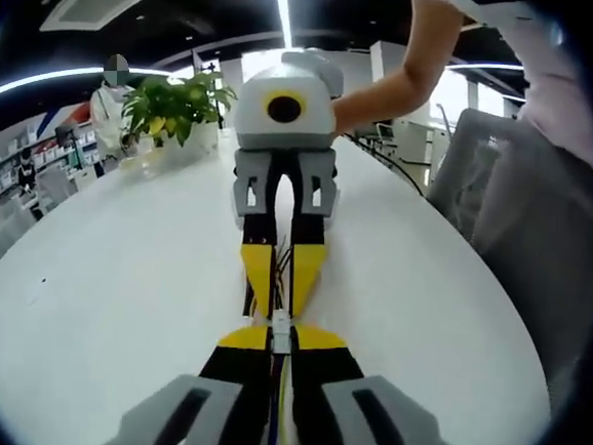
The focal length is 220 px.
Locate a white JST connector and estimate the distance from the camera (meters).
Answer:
(281,331), 0.109 meters

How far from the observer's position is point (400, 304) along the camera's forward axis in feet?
0.475

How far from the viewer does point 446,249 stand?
0.637ft

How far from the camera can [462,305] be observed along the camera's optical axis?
13.1 centimetres

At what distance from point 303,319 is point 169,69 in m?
6.949

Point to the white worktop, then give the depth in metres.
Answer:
[112, 278], 0.172 metres

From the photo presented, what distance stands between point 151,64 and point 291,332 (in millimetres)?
6696

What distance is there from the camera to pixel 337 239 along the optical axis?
0.738 ft

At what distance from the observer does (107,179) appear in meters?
0.666

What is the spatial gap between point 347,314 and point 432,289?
80 mm

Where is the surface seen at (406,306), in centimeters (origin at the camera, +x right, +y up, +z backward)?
(8.6, -6.4, -14.2)

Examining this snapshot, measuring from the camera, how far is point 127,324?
12.5cm

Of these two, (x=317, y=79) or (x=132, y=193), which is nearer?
(x=317, y=79)

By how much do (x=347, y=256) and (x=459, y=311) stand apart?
11.8 cm

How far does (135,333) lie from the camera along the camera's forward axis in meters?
0.119

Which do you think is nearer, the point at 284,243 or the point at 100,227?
the point at 284,243

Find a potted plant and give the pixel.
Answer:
(175, 106)

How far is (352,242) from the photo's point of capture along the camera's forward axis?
21.8 cm

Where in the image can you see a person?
(112,109)

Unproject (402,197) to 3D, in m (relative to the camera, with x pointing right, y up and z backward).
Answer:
(0.168, 0.040, -0.312)

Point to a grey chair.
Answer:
(517, 216)

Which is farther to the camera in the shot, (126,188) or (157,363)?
(126,188)
